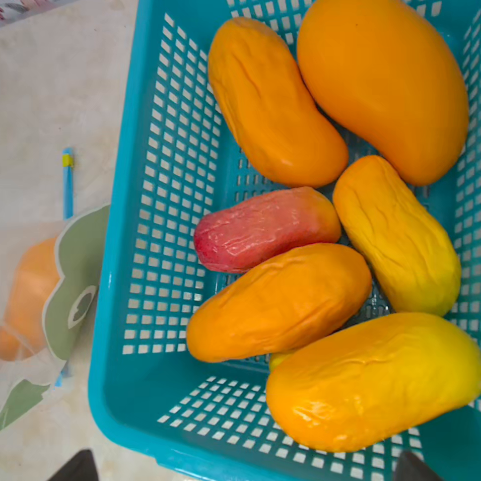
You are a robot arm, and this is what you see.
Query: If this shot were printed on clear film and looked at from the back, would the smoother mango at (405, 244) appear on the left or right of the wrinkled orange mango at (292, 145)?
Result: left
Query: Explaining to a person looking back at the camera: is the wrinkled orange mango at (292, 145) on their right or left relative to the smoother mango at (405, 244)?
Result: right
